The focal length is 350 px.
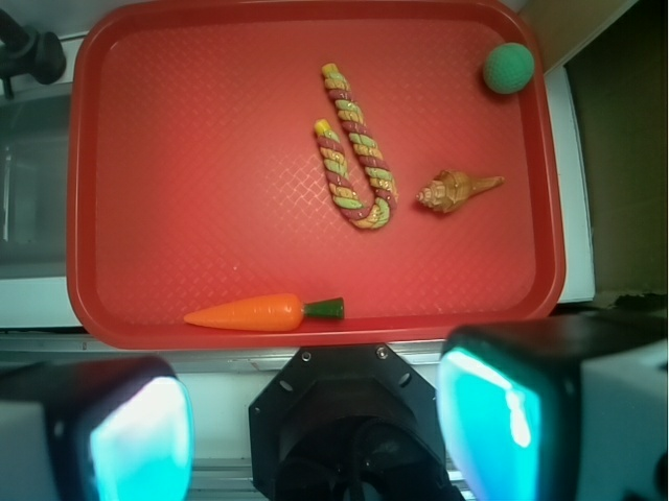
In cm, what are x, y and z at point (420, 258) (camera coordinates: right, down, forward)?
(8.6, 0.2, 28.6)

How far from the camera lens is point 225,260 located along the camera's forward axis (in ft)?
0.924

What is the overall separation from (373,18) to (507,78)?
0.419ft

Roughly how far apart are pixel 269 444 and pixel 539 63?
38.7cm

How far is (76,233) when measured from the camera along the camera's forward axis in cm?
26.8

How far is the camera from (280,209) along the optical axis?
28.5 cm

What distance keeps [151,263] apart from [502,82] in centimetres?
32.6

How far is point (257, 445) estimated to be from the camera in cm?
25.8

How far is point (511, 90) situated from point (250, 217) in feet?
0.799

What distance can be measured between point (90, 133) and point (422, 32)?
0.303 meters

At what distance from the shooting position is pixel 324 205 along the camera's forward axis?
0.286m

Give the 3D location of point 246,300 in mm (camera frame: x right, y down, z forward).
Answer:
(-56, 35, 269)

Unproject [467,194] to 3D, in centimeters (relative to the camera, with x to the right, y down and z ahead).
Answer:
(12.0, -4.9, 27.3)

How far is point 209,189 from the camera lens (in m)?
0.285

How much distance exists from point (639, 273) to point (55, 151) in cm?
50.1

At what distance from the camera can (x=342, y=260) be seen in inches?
11.19

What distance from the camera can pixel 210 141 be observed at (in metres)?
0.287

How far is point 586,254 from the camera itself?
295mm
